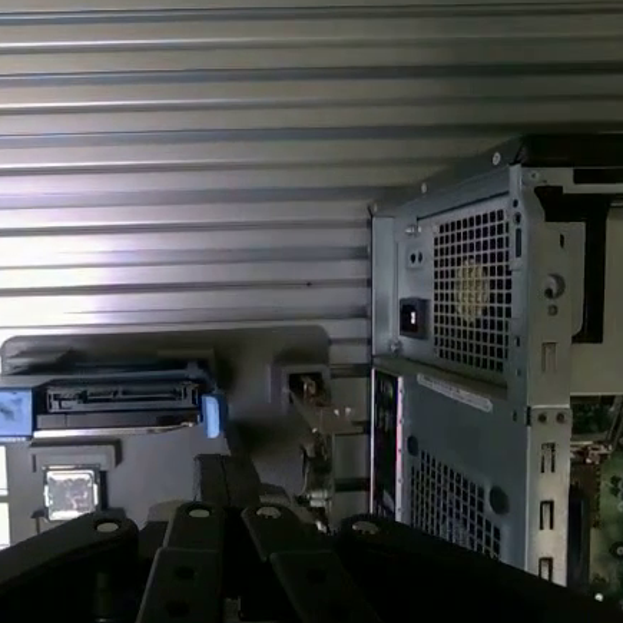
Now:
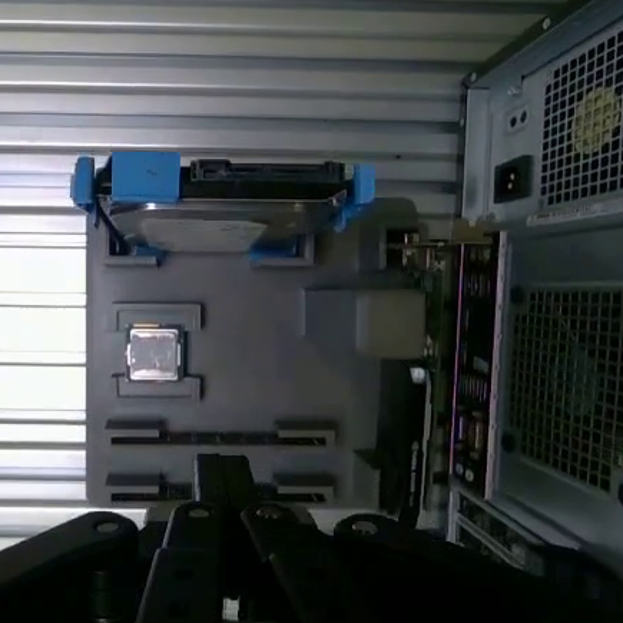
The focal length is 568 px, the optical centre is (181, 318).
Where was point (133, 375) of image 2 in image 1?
[52, 516]
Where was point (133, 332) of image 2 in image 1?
[50, 475]
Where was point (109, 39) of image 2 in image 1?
[15, 181]
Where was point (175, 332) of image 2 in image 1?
[91, 473]
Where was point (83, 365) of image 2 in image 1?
[6, 500]
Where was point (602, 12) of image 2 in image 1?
[466, 193]
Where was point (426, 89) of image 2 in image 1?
[333, 216]
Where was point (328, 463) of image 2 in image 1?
hidden
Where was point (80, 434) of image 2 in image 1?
hidden
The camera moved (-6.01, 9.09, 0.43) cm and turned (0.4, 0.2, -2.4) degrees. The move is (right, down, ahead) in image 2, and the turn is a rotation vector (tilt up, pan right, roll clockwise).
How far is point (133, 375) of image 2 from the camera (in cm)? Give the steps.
Same point in image 1: (52, 516)
Lens distortion: small
Without the rotation = (52, 516) rotated by (-0.4, -0.2, 2.4) degrees = (41, 515)
Disparity in y = 515 − 375 = 140 px
Pixels from centre = 515 − 318 = 197 px
Depth = (focal length × move down − pixels from centre × move ahead) / disparity = (568 × 9.09 − 197 × 0.43) / 140 = (5163.12 − 84.71) / 140 = 5078.41 / 140 = 36.3 cm
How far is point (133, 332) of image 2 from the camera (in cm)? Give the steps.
Same point in image 1: (50, 475)
Lens distortion: small
Without the rotation = (50, 475) rotated by (-0.4, -0.2, 2.4) degrees = (41, 474)
Disparity in y = 474 − 332 = 142 px
Pixels from centre = 474 − 318 = 156 px
Depth = (focal length × move down − pixels from centre × move ahead) / disparity = (568 × 9.09 − 156 × 0.43) / 142 = (5163.12 − 67.08) / 142 = 5096.04 / 142 = 35.9 cm
